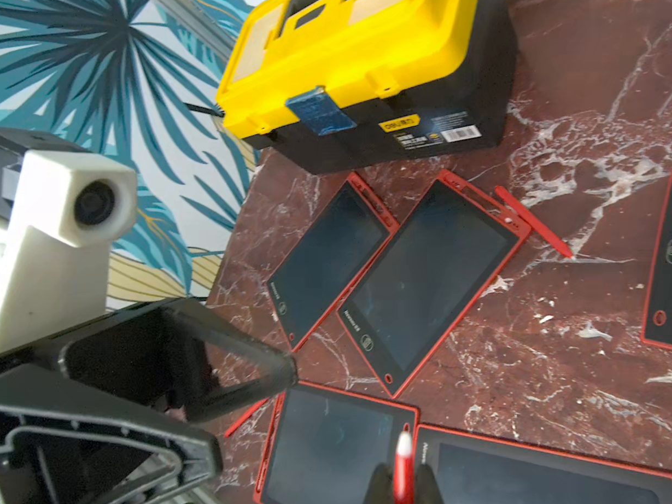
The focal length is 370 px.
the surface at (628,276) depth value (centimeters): 26.9
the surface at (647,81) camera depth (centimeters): 31.1
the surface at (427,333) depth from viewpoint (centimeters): 38.2
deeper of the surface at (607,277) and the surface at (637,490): surface at (607,277)
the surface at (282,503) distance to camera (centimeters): 44.2
